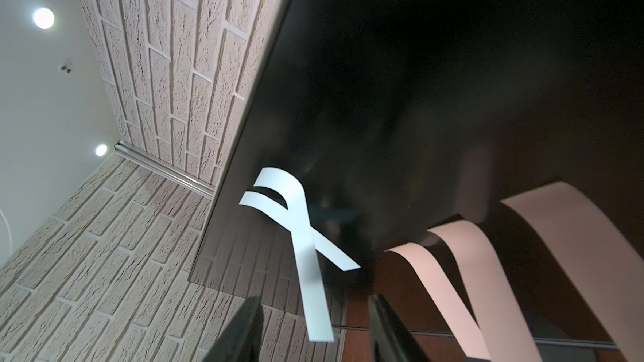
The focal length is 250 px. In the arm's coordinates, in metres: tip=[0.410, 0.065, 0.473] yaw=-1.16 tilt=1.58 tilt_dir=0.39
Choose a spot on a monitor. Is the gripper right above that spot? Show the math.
Monitor: at (432, 69)
Where the gripper would land: (330, 316)
Gap right in the picture ~ 0.085 m
Gap up in the picture ~ 0.001 m
Picture right, in the arm's axes = (cos(yaw), sin(yaw)) = (cos(-1.16), sin(-1.16)) = (0.399, -0.917)
Picture up, in the arm's axes = (-sin(yaw), cos(yaw)) = (0.917, 0.399)
Move = gap right * picture right + gap up * picture up = 0.085 * (0.399, -0.917) + 0.001 * (0.917, 0.399) = (0.035, -0.078) m
New position = tip + move = (0.410, 0.065) + (0.035, -0.078) = (0.445, -0.013) m
Distance to move = sqrt(0.035**2 + (-0.078)**2) = 0.085 m
Lined up (within 0.02 m)? 0.085 >= 0.02, so no
